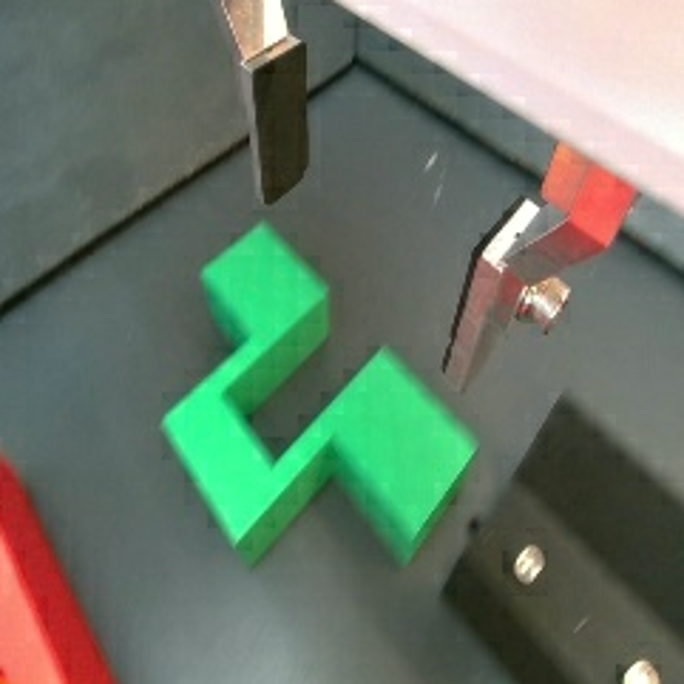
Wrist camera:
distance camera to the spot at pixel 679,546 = 0.185 metres
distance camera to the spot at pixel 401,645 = 0.192 metres
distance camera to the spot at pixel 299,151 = 0.180 metres
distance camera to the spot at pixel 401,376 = 0.222 metres
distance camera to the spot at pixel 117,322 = 0.274 metres
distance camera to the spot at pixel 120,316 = 0.276 metres
